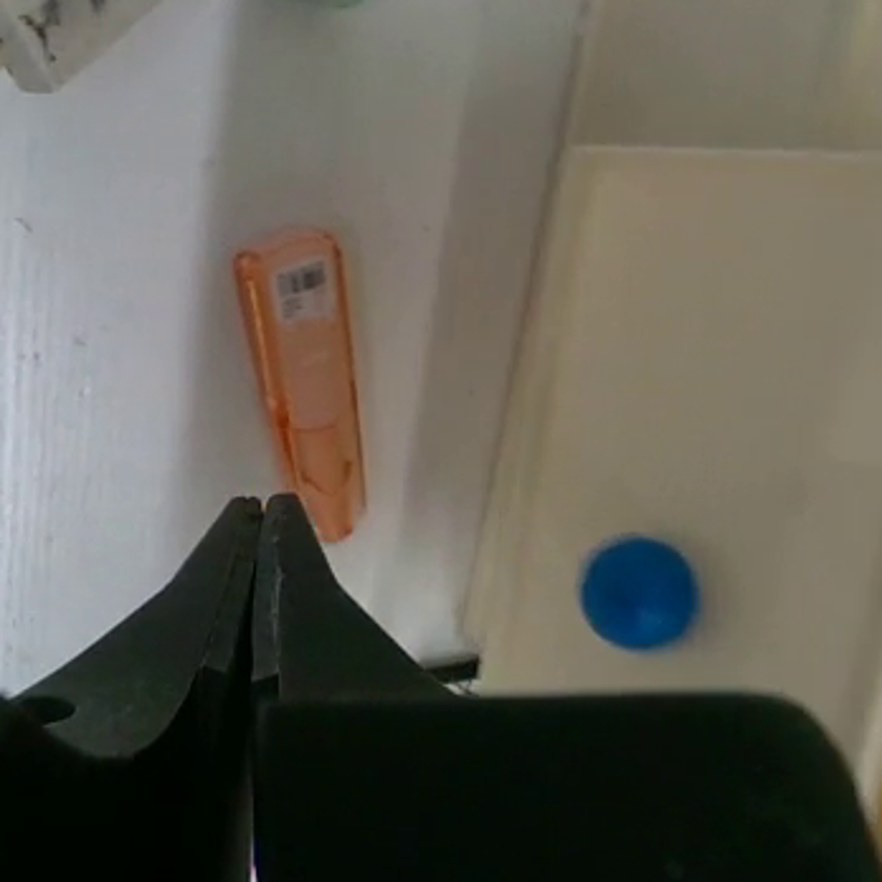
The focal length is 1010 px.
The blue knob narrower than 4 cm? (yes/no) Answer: Yes.
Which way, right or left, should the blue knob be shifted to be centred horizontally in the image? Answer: left
